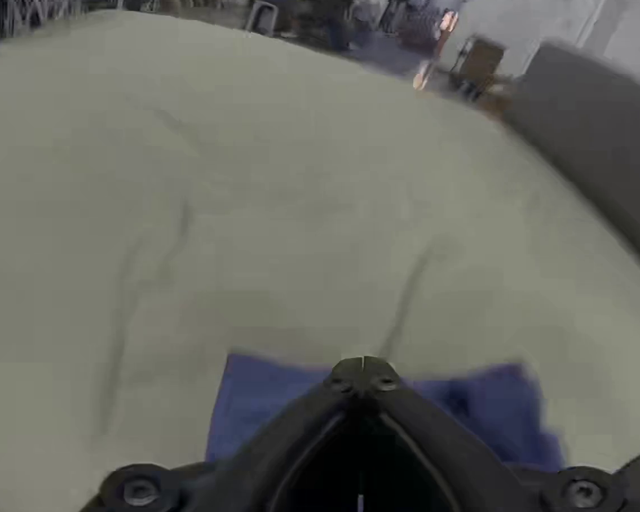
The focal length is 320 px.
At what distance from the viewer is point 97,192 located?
0.327 metres

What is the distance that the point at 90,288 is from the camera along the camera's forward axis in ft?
0.798

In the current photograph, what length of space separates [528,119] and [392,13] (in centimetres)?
622.0

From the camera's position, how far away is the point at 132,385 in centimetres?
20.0

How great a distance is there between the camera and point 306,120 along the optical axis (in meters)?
0.601

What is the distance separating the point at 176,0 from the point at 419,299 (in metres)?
4.984

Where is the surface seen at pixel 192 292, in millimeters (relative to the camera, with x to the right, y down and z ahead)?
(-112, 34, 271)

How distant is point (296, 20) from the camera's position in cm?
324.3

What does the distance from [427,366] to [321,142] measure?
16.51 inches

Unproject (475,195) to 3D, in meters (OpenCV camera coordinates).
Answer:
(0.281, -0.106, 0.530)

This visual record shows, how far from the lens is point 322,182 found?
17.47 inches

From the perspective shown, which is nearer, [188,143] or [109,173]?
[109,173]

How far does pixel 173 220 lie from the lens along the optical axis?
32.7 centimetres

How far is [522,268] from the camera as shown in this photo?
399 mm

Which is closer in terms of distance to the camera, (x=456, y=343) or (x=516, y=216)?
(x=456, y=343)

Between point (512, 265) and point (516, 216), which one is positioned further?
point (516, 216)

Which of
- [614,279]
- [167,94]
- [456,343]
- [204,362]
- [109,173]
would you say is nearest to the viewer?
[204,362]

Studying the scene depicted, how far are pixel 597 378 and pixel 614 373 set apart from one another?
4.3 cm

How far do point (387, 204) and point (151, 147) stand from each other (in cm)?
35.5

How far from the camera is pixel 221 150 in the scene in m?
0.451

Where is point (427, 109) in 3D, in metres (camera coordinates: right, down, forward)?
(0.352, -0.487, 0.947)

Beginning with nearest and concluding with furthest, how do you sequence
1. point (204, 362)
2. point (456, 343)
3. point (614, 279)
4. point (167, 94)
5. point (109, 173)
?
1. point (204, 362)
2. point (456, 343)
3. point (109, 173)
4. point (614, 279)
5. point (167, 94)

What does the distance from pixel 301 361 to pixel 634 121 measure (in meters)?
1.200
